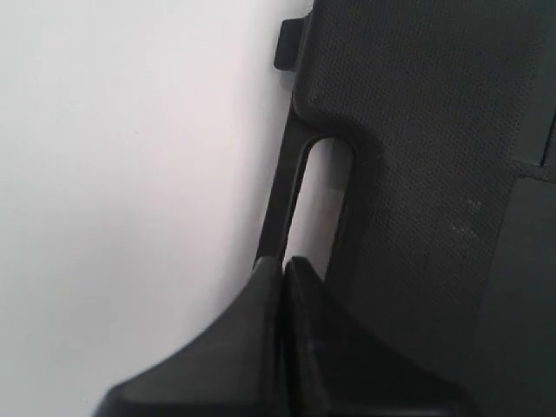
### Tell me how far into the scene the surface at 188,202 sits, measured from the camera.
263 mm

### Give the depth of the surface at 206,36 relative to the camera.
257 mm

### Q: distance between the surface at 495,345 and the surface at 209,227?
162 mm

### Which is closer: the surface at 495,345, the surface at 232,188?
The surface at 495,345

### From this vantage point, how far off is the surface at 174,153?
263 mm

